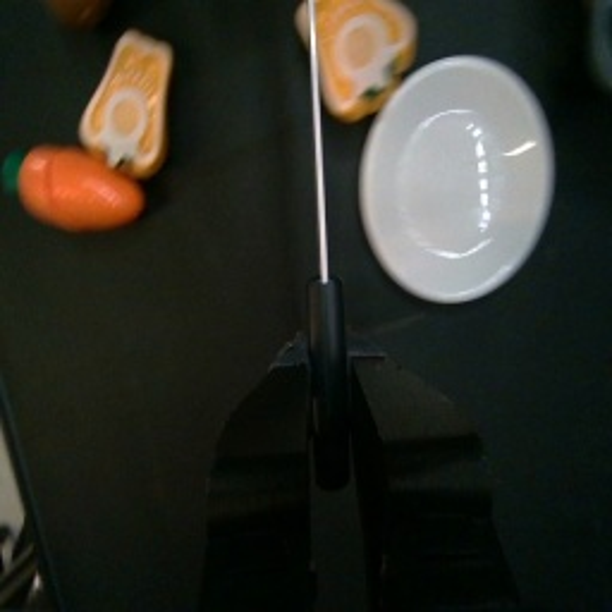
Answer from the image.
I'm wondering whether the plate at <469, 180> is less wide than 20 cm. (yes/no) Yes.
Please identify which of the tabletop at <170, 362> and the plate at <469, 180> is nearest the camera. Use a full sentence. In the depth comparison of the tabletop at <170, 362> and the plate at <469, 180>, the closer one is the plate.
